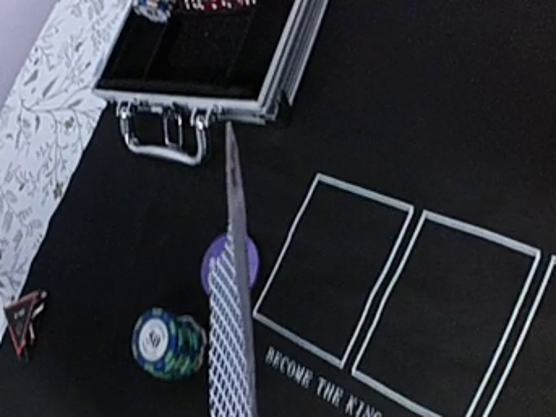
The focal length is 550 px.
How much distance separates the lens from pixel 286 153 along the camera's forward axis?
0.362m

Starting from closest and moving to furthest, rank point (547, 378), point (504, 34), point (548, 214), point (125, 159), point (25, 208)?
point (547, 378) → point (548, 214) → point (504, 34) → point (125, 159) → point (25, 208)

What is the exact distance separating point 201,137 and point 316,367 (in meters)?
0.179

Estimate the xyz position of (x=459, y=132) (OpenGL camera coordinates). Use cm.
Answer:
(10.2, 4.2, -29.6)

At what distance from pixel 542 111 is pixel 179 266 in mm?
258

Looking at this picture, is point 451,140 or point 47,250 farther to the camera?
point 47,250

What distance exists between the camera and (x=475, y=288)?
26.7 cm

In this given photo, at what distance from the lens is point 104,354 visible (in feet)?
1.321

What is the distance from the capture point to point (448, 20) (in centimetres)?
32.0

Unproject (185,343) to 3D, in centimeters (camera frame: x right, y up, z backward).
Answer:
(-5.7, -8.4, -33.4)

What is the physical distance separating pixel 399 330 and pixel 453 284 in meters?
0.037

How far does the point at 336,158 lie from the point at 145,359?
17.5 centimetres

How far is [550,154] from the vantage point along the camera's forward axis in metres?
0.262

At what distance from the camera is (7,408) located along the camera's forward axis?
459 millimetres

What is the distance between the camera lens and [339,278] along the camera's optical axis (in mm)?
313

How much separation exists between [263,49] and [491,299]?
0.232 metres

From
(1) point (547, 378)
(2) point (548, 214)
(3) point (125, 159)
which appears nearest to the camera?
(1) point (547, 378)

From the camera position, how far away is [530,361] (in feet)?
0.785

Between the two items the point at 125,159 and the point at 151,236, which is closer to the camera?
the point at 151,236

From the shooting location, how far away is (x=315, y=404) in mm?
296

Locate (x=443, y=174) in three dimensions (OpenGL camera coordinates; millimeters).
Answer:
(91, 18, -295)

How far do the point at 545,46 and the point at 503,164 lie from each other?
0.246 ft

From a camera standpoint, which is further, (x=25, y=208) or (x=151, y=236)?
(x=25, y=208)
